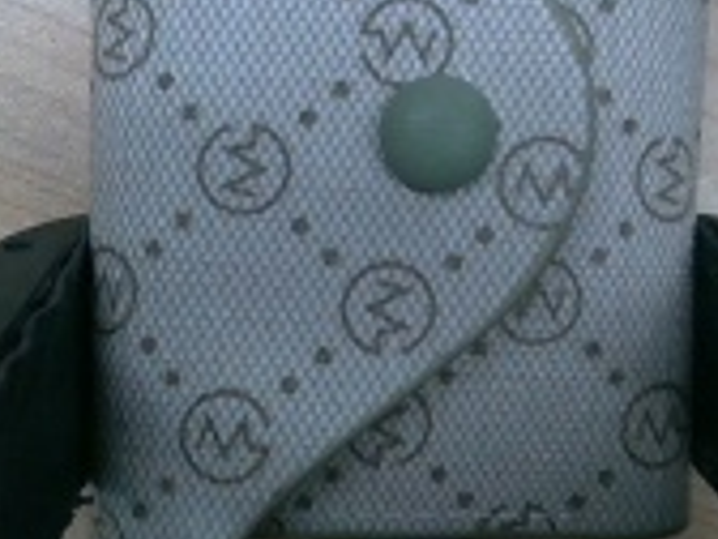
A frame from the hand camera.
[request] Distance of the surface at (x=79, y=198) from the lens?
[reply] 10.7 centimeters
[request] What is the depth value of the grey monogrammed key pouch at (x=403, y=134)?
[reply] 7.6 centimeters
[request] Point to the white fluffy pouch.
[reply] No white fluffy pouch in view
[request] Compute the depth of the surface at (x=506, y=429) in camera coordinates.
[reply] 8.2 centimeters
